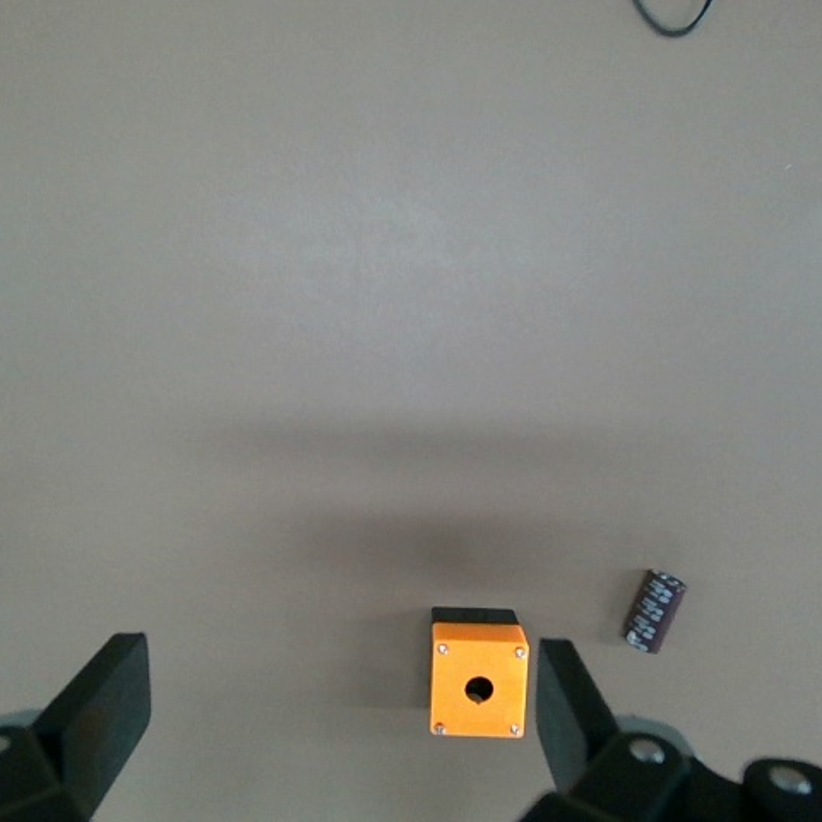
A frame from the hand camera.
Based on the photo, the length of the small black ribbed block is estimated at 0.066 m.
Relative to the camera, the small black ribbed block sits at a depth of 0.533 m.
